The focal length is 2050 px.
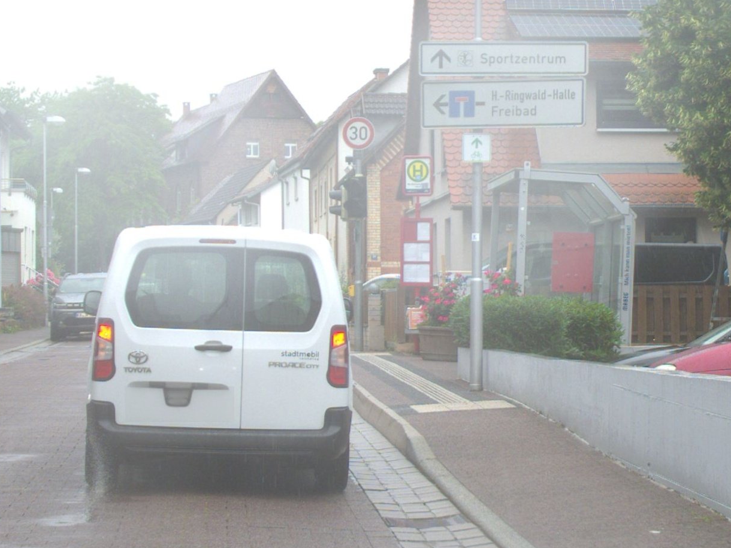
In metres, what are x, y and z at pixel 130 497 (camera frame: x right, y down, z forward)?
(-1.50, 1.42, 13.12)

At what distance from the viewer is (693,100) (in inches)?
1006

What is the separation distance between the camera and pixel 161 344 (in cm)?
1305

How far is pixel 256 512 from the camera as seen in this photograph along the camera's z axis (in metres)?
12.9

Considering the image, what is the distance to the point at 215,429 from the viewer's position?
42.8 feet

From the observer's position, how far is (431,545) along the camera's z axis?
1143 cm

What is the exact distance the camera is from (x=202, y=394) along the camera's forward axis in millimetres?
13070

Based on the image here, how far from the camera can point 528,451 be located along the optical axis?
15469 mm

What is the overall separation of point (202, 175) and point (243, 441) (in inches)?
67.0

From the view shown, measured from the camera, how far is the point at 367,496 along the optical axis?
13.6m

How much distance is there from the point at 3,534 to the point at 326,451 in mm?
2438

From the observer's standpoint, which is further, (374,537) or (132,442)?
(132,442)

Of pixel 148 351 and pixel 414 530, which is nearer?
pixel 414 530

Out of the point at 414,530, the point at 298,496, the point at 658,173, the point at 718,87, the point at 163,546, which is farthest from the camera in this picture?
the point at 658,173

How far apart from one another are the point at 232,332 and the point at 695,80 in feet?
46.7

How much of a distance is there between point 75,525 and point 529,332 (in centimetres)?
1020

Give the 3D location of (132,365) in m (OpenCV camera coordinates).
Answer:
(-1.48, 0.58, 13.05)

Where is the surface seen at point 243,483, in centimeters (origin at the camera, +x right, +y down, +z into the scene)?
(-81, 138, 1356)

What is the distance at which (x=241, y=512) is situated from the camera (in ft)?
42.2

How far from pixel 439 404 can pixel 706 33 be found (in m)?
8.76

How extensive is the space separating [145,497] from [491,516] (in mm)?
2281

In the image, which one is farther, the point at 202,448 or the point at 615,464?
the point at 615,464

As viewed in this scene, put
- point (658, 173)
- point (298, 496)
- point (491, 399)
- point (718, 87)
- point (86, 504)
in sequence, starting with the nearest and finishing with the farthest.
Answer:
point (86, 504)
point (298, 496)
point (491, 399)
point (718, 87)
point (658, 173)
